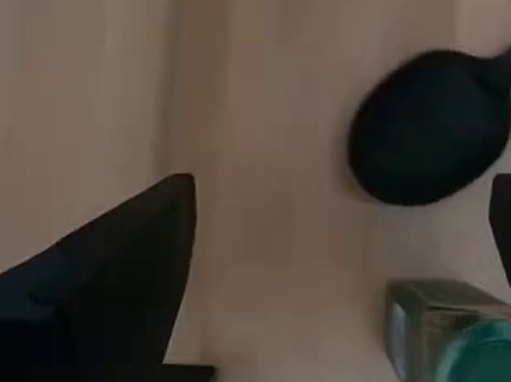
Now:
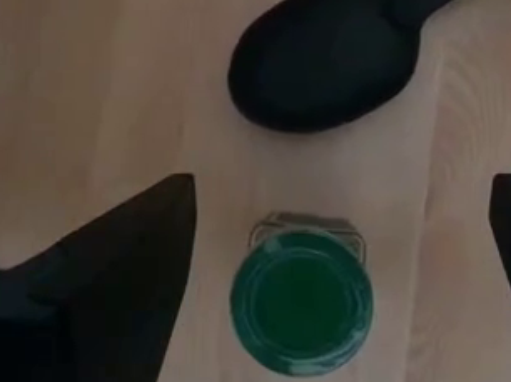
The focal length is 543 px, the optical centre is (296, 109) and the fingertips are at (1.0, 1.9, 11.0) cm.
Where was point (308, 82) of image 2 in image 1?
[420, 153]
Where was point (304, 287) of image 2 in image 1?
[497, 377]
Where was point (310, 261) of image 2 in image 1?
[497, 350]
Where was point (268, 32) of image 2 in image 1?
[378, 106]
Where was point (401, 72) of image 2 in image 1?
[499, 134]
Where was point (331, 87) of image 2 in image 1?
[442, 156]
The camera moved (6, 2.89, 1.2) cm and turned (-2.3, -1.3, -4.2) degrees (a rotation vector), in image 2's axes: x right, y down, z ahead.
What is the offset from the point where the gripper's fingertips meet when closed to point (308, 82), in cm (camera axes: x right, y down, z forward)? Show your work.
Match in image 1: (420, 153)
Lens distortion: small
Corrected for the turn = (420, 153) rotated by (2.3, 1.3, 4.2) degrees = (430, 141)
Disparity in x = 430 - 308 = 122 px
Pixels from centre = 430 - 296 = 134 px
Depth = (focal length * move right - pixels from centre * move ahead) / disparity = (543 * 6 - 134 * 1.2) / 122 = (3258 - 160.8) / 122 = 3097.2 / 122 = 25.4 cm
Right of the camera = (x - centre x) * depth / focal length = (308 - 296) * 25.4 / 543 = 0.6 cm
Down from the camera = (y - centre y) * depth / focal length = (82 - 109) * 25.4 / 543 = -1.3 cm
Offset = (right, down, depth) - fingertips = (0.6, -1.3, 25.4) - (1.0, 1.9, 11.0) = (-0.4, -3.2, 14.4) cm
Between the fingers? no
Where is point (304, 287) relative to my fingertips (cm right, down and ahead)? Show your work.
Match in image 1: (497, 377)
Lens distortion: small
Corrected for the turn = (497, 377) rotated by (2.3, 1.3, 4.2) degrees = (488, 367)
Disparity in x = 488 - 304 = 184 px
Pixels from centre = 488 - 296 = 192 px
Depth = (focal length * move right - pixels from centre * move ahead) / disparity = (543 * 6 - 192 * 1.2) / 184 = (3258 - 230.4) / 184 = 3027.6 / 184 = 16.5 cm
Right of the camera = (x - centre x) * depth / focal length = (304 - 296) * 16.5 / 543 = 0.2 cm
Down from the camera = (y - centre y) * depth / focal length = (287 - 109) * 16.5 / 543 = 5.4 cm
Offset = (right, down, depth) - fingertips = (0.2, 5.4, 16.5) - (1.0, 1.9, 11.0) = (-0.8, 3.5, 5.5) cm
Between the fingers? no
